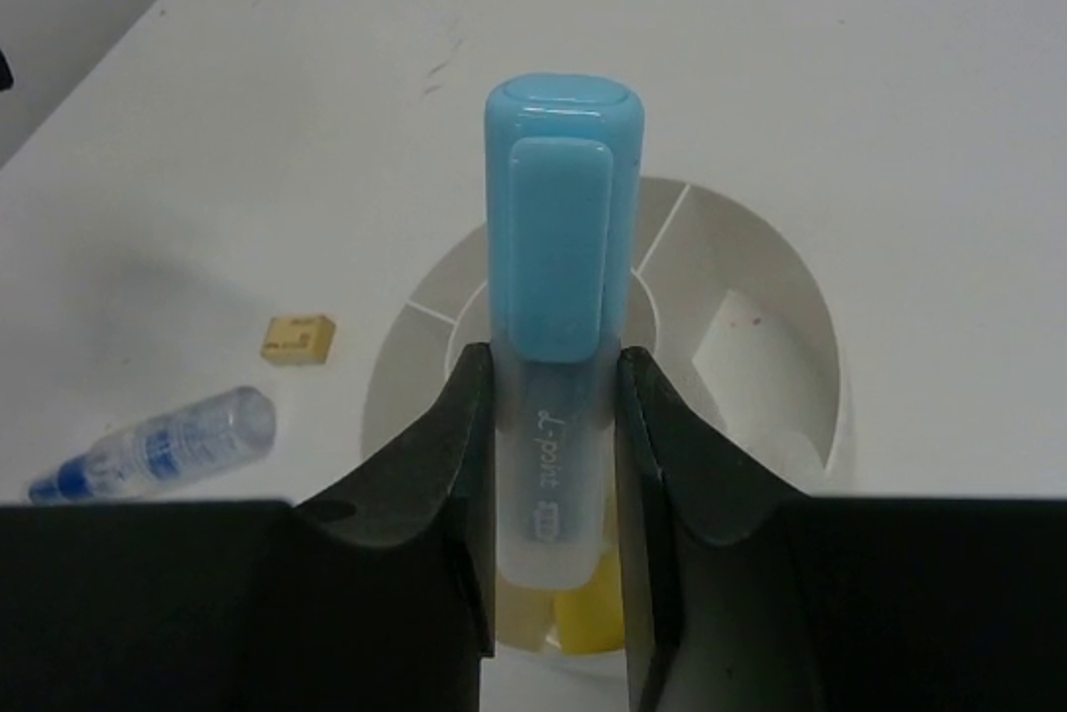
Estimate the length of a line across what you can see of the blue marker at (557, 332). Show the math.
Actual size ≈ 2.1 cm
Opposite edges: (492, 332), (619, 332)
Size in pixels = 619 - 492 = 127 px
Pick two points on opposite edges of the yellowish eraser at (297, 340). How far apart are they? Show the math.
Actual size ≈ 3.4 cm
Opposite edges: (266, 340), (331, 340)
Size in pixels = 331 - 266 = 65 px
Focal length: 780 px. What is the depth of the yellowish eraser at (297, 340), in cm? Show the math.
Depth = focal length × actual size / size in pixels = 780 × 3.4 / 65 = 40.8 cm
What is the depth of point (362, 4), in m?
0.55
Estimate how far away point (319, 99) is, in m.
0.50
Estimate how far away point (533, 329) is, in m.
0.13
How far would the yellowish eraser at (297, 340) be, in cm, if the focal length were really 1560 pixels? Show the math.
Depth = focal length × actual size / size in pixels = 1560 × 3.4 / 65 = 81.6 cm
